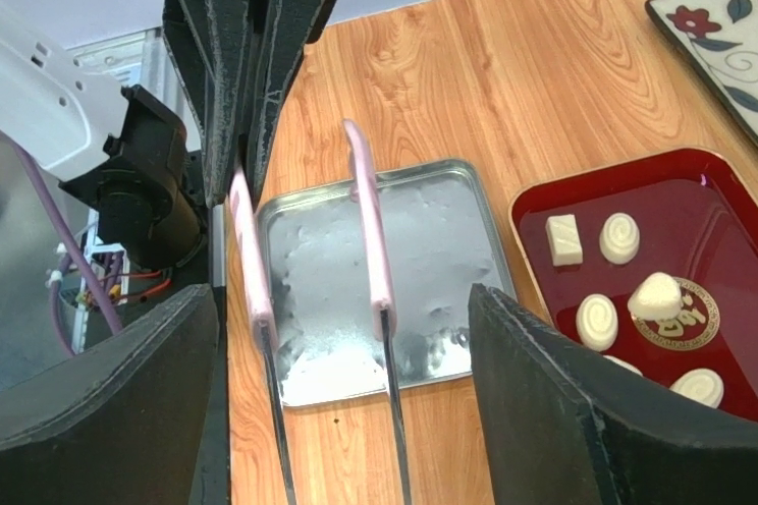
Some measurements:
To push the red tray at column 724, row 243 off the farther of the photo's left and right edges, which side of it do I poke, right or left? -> right
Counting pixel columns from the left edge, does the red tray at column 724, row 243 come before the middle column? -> no
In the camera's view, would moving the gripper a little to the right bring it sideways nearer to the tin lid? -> yes
